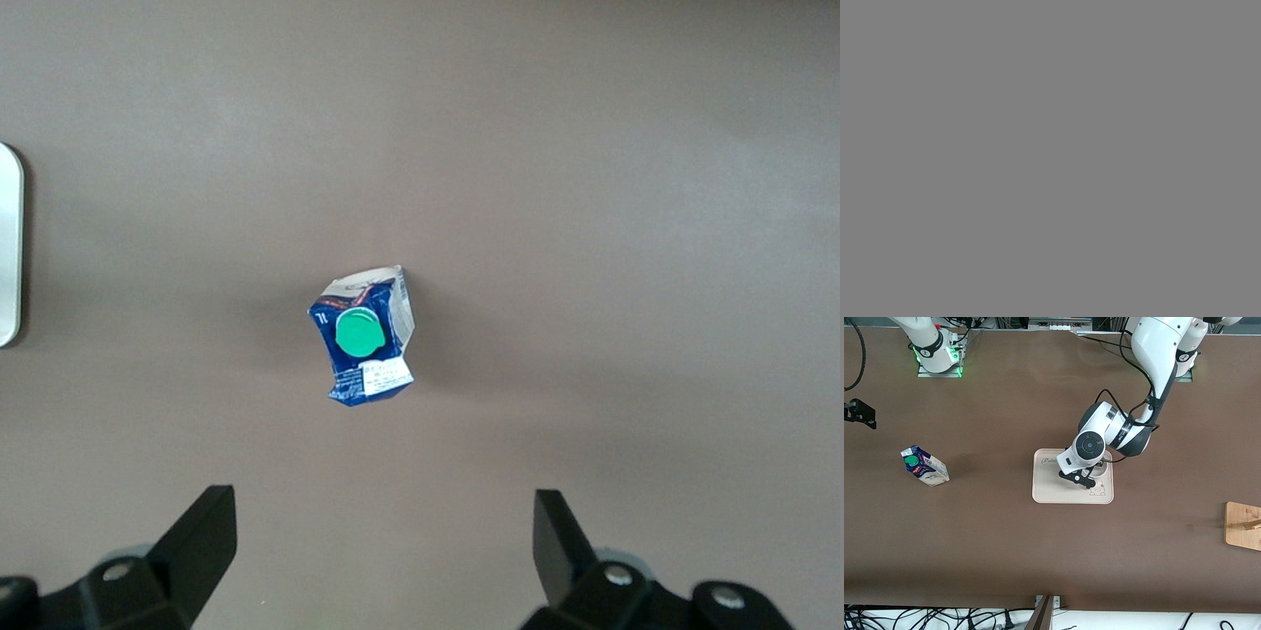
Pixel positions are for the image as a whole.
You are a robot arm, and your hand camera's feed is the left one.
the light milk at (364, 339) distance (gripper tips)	0.199 m
